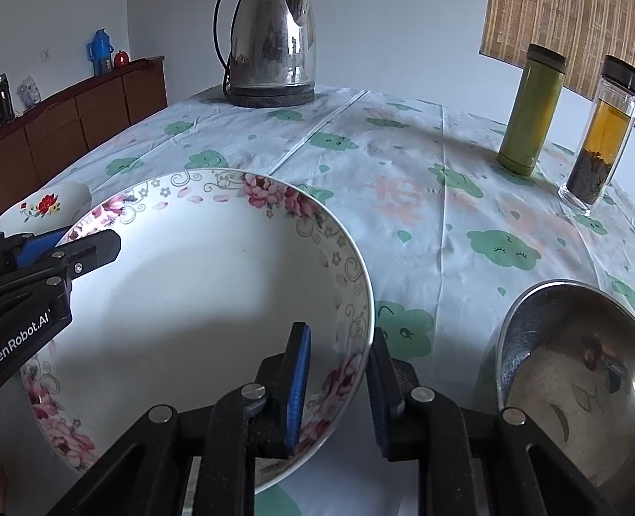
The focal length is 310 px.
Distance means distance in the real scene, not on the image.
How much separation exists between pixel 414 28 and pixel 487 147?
4.318ft

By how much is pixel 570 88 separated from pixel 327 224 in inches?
73.55

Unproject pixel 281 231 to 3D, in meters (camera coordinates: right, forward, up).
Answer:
(-0.020, 0.169, 0.015)

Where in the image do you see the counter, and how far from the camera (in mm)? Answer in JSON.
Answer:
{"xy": [430, 191], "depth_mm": 280}

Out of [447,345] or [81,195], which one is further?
[81,195]

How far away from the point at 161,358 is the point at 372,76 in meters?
1.734

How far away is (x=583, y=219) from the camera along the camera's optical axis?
0.911 ft

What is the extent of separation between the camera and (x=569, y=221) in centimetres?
26.6

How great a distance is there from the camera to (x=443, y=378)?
0.474 feet

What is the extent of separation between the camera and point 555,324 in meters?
0.116

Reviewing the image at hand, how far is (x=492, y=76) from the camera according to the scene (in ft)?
3.985

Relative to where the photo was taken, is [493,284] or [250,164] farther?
[250,164]

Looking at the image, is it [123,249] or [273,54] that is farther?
[273,54]

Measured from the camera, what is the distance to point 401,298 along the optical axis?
0.185 m

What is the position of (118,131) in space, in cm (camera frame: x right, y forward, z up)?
(-138.6, 166.1, 86.0)

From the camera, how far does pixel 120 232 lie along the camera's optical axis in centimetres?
16.0

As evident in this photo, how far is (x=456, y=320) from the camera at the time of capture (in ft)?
0.564

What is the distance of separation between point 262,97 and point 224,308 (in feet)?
1.365
